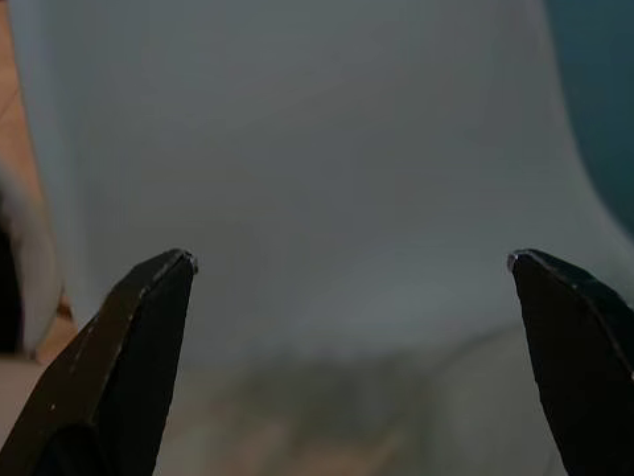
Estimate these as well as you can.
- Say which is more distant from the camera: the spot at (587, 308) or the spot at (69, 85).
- The spot at (69, 85) sits farther back.
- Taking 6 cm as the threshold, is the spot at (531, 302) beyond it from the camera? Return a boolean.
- true
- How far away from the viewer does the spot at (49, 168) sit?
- 27.6 cm.
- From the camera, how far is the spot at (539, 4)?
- Looks like 36.4 cm.
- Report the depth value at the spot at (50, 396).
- It's roughly 7.0 cm from the lens.
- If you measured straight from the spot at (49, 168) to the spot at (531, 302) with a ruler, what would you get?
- It's about 25.3 cm.
